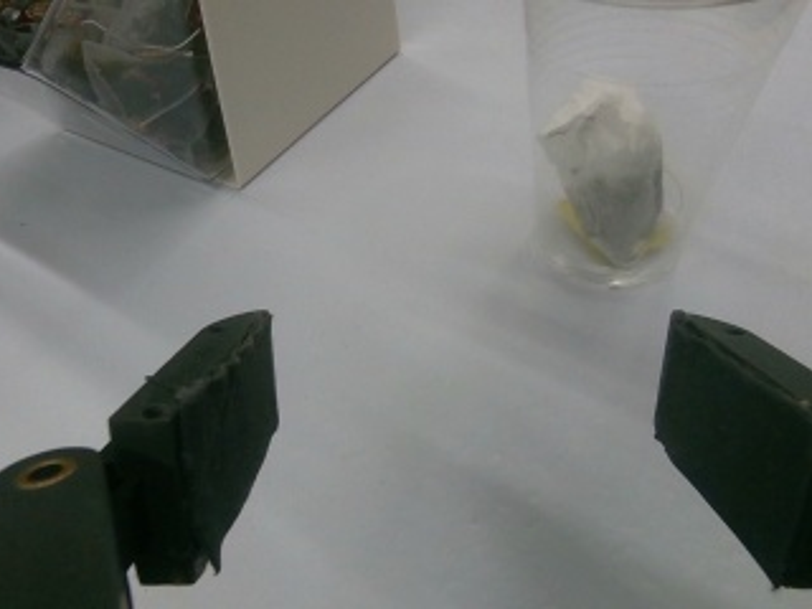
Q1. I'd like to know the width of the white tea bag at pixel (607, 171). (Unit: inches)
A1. Approximately 1.1 in.

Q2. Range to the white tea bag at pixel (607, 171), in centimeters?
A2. The white tea bag at pixel (607, 171) sits about 14.9 cm away.

